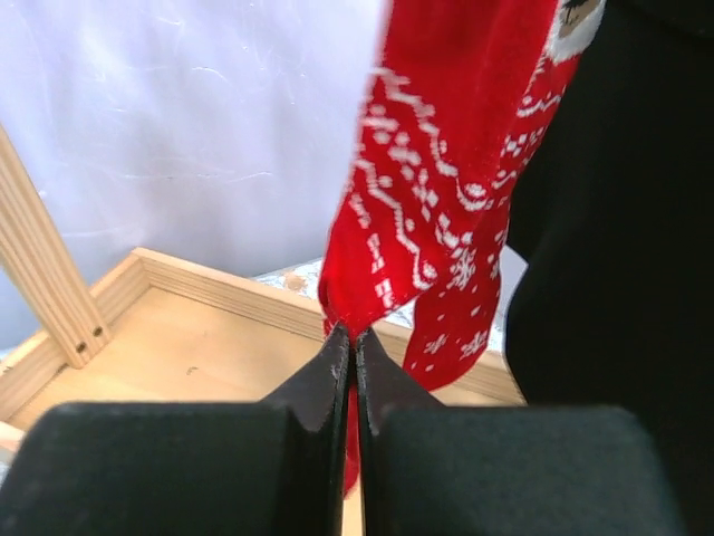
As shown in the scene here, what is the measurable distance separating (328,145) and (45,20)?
0.978 feet

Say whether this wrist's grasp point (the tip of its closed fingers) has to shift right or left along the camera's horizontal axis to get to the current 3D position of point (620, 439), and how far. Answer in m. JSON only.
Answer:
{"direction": "right", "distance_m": 0.021}

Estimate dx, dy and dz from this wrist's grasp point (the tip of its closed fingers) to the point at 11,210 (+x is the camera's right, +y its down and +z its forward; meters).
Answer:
(-0.263, -0.067, 0.182)

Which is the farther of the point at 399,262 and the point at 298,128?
the point at 298,128

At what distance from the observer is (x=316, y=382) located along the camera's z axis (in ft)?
0.303

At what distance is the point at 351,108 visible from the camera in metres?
0.536

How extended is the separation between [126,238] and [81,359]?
14.3 centimetres

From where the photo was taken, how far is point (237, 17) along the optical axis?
421 millimetres

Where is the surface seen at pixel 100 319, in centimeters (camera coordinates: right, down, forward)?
(-26.5, 4.8, 44.9)

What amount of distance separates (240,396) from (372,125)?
36.3cm

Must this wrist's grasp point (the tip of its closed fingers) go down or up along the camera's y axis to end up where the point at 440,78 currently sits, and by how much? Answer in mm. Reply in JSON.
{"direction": "up", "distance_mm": 69}

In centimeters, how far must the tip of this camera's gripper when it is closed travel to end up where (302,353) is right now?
32.9

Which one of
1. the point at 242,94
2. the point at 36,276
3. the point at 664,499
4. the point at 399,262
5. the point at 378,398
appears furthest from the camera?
the point at 242,94

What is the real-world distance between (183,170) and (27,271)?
189 mm

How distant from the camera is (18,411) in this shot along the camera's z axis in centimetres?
40.3

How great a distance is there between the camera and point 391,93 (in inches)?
4.57

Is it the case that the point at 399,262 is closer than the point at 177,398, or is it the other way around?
the point at 399,262

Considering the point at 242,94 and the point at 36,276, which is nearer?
the point at 36,276

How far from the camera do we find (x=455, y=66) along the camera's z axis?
0.357ft

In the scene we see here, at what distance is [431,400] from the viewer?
0.082 m

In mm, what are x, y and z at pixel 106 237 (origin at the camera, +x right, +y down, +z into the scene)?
(-284, -40, 491)

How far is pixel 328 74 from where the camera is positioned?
0.498 meters

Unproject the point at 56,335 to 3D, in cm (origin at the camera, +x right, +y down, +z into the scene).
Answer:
(-28.1, 5.8, 40.5)

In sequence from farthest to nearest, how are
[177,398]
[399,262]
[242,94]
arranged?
[242,94] > [177,398] > [399,262]

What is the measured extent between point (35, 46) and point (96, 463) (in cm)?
46.7

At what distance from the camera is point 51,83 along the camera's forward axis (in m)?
0.386

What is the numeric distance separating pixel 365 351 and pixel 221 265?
1.657 ft
